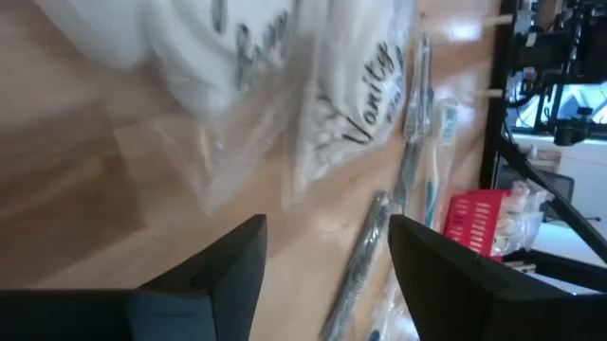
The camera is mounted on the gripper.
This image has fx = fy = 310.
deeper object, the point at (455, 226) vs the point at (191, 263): The point at (455, 226).
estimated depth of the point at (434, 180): 30.4 centimetres.
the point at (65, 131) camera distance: 7.4 centimetres.
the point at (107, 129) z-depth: 8.1 centimetres.
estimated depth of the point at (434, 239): 8.4 centimetres.
